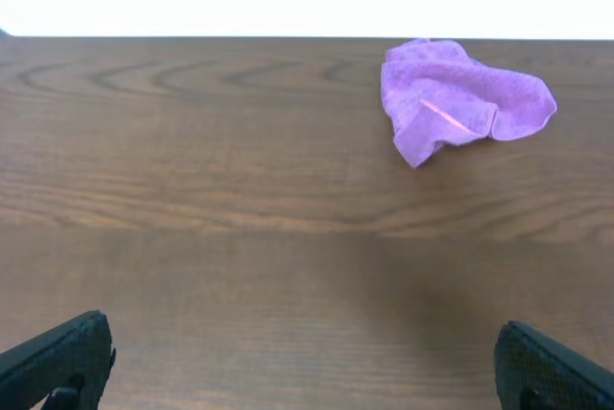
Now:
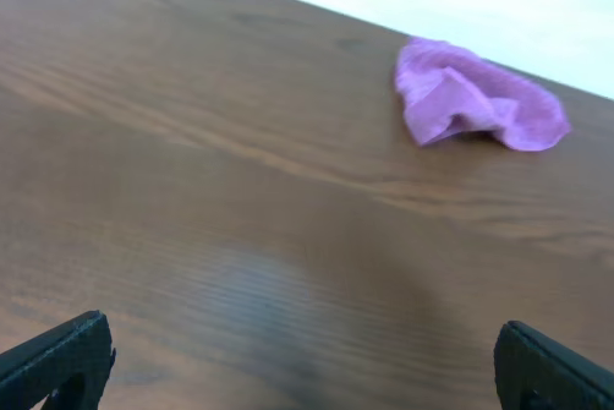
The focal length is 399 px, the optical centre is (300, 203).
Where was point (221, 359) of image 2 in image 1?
[284, 409]
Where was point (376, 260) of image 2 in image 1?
[389, 294]
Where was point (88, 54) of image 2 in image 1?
[121, 167]
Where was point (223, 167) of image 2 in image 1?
[250, 243]
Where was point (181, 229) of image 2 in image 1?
[232, 310]
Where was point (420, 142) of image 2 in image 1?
[413, 166]
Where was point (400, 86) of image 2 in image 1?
[388, 108]
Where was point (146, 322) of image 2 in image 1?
[225, 393]
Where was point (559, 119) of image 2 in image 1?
[546, 98]
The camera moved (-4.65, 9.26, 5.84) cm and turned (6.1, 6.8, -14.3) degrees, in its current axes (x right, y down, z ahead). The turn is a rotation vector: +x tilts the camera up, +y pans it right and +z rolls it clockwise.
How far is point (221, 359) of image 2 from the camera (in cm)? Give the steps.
Match in image 1: (284, 409)
Lens distortion: small
Corrected for the turn = (284, 409) rotated by (-6.1, -6.8, 14.3) degrees = (173, 453)
Disparity in y = 453 - 359 = 94 px
Pixels from centre = 453 - 203 = 250 px
Depth = (focal length · move down - pixels from centre · move ahead) / disparity = (399 · 9.26 - 250 · 5.84) / 94 = (3694.74 - 1460) / 94 = 2234.74 / 94 = 23.8 cm
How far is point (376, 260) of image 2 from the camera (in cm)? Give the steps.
Match in image 1: (389, 294)
Lens distortion: small
Corrected for the turn = (389, 294) rotated by (-6.1, -6.8, 14.3) degrees = (312, 352)
Disparity in y = 352 - 260 = 92 px
Pixels from centre = 352 - 203 = 149 px
Depth = (focal length · move down - pixels from centre · move ahead) / disparity = (399 · 9.26 - 149 · 5.84) / 92 = (3694.74 - 870.16) / 92 = 2824.58 / 92 = 30.7 cm
